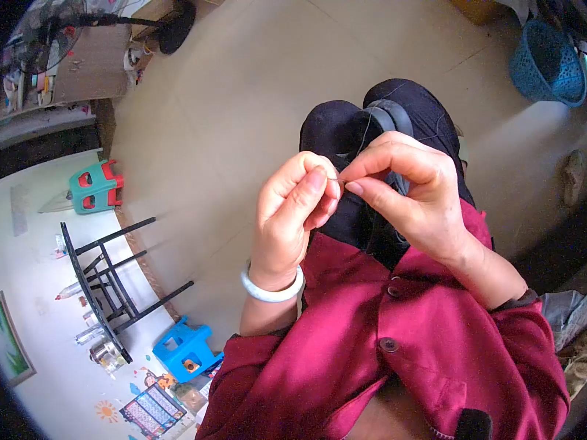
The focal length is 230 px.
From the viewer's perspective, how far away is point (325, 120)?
0.918ft

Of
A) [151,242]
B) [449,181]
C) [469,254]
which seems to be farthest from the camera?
[151,242]

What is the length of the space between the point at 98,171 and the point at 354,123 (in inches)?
82.86

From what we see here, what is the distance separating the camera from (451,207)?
0.428 feet

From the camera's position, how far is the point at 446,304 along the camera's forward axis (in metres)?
0.187

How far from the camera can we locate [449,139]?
0.854ft

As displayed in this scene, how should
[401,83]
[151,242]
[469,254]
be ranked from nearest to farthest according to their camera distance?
[469,254] < [401,83] < [151,242]

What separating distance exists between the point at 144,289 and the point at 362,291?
2.200 metres

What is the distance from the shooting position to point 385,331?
0.634 ft

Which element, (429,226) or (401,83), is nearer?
(429,226)

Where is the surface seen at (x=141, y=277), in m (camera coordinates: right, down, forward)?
(-1.443, 0.560, 1.734)

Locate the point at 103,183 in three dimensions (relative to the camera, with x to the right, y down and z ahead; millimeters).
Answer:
(-1670, -289, 1431)

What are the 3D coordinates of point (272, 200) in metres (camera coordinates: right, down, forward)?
(-0.017, -0.015, 0.178)

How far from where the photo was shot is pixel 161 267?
5.466 ft

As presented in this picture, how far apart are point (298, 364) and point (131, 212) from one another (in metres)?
2.047

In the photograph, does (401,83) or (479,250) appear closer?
(479,250)

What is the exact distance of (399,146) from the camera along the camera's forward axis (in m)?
0.133

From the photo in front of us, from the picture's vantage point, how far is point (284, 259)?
186 millimetres

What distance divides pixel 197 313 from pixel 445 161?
6.294ft

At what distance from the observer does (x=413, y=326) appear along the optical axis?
185mm

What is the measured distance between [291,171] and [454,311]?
21.5 cm

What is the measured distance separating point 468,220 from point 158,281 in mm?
2165
